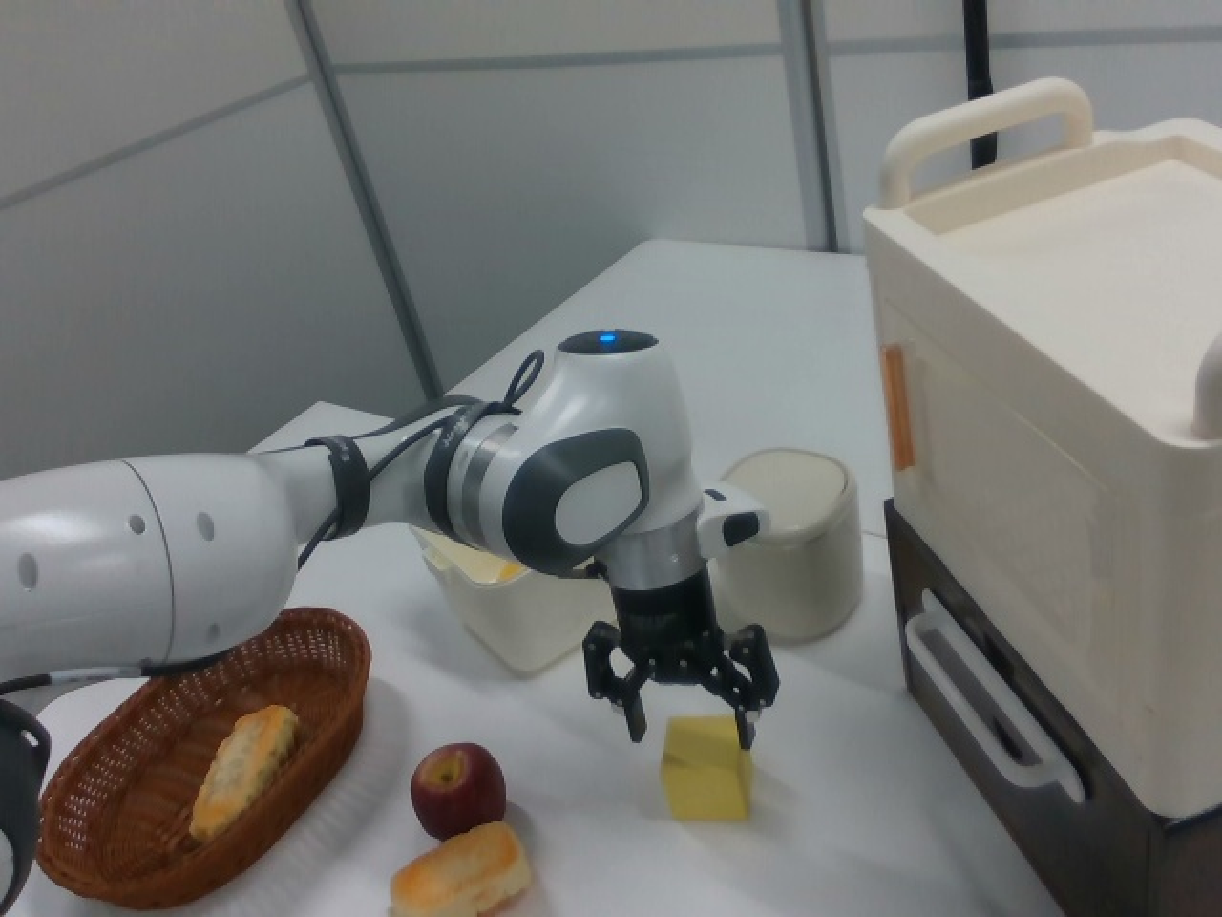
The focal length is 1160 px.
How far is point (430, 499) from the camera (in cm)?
77.6
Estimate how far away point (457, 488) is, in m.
0.75
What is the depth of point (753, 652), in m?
0.85
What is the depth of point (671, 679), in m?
0.90
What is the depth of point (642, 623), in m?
0.84
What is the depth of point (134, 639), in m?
0.56
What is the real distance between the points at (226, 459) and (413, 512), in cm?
19.4
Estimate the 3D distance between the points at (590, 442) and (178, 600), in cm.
27.5
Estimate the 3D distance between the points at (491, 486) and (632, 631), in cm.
19.2
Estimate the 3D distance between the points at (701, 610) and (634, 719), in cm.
13.6
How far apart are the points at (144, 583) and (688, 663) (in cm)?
43.5
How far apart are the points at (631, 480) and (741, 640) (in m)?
0.19
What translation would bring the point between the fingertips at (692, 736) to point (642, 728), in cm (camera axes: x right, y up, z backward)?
-3.9, 0.2, -1.6
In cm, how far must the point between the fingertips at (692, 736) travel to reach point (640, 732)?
4.3
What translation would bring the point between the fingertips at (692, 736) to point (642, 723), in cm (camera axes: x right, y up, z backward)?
-3.9, 0.7, -1.6
